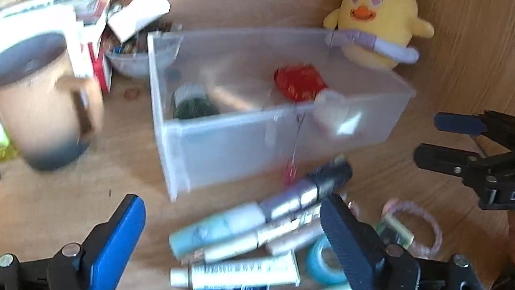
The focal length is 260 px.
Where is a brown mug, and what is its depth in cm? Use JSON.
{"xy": [48, 110], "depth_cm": 16.9}
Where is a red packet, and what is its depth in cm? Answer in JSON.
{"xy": [299, 82], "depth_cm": 30.7}
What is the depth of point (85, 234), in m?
0.17
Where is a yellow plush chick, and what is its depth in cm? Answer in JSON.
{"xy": [378, 4], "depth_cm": 32.2}
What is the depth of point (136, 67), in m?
0.29
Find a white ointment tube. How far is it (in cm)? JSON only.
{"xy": [266, 271], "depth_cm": 14.4}
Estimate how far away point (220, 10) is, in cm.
38.0
